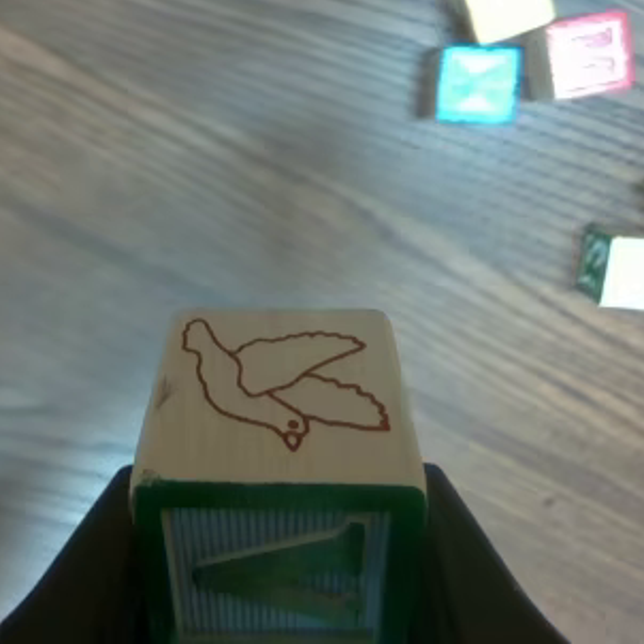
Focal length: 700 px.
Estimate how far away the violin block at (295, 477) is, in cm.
7.5
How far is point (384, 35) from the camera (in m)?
0.305
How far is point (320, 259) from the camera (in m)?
0.327
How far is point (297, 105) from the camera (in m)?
0.313
